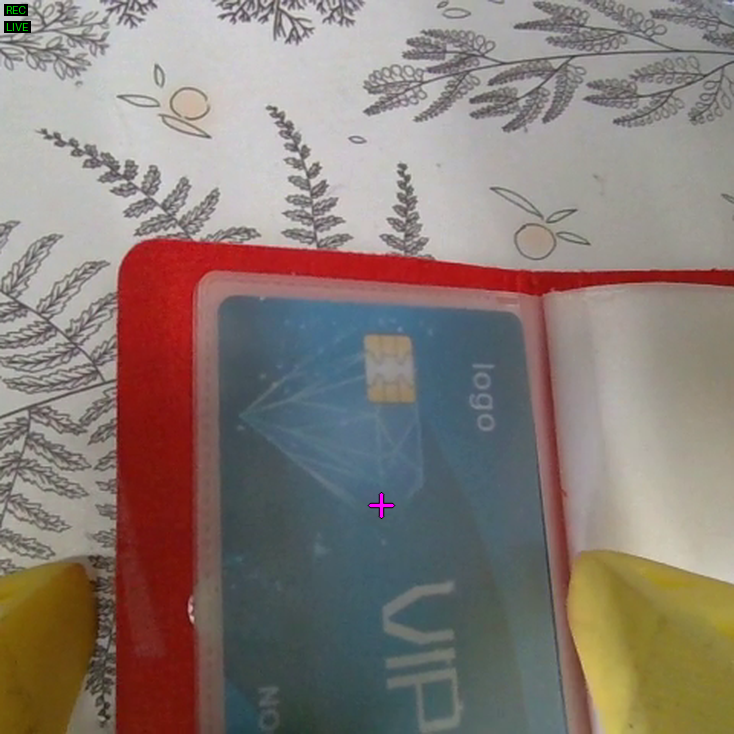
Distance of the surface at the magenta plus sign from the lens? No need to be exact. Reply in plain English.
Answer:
The surface at the magenta plus sign sits about 9 centimeters away.
